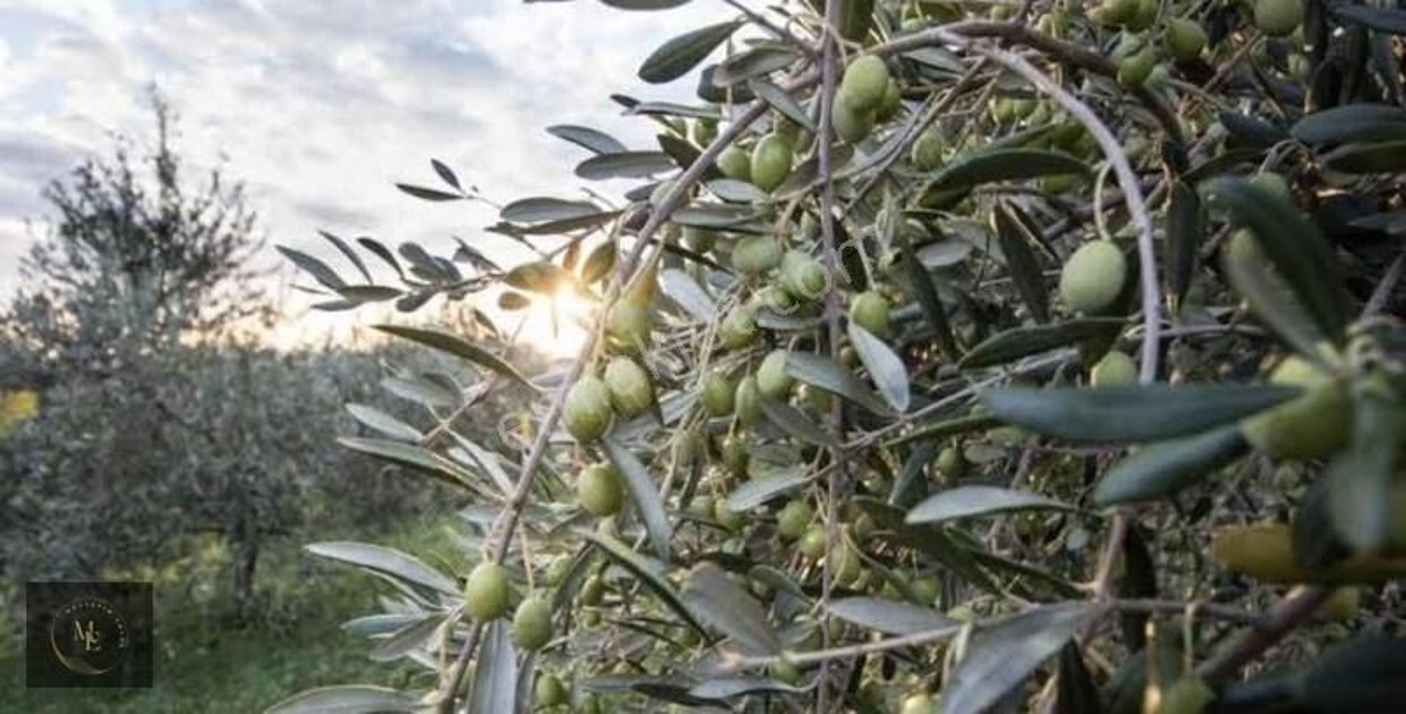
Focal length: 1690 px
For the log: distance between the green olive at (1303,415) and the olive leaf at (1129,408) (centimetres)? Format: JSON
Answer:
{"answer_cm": 4.2}
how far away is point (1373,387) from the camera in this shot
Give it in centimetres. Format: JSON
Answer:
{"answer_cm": 31.1}
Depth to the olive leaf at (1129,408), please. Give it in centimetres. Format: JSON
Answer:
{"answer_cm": 35.6}
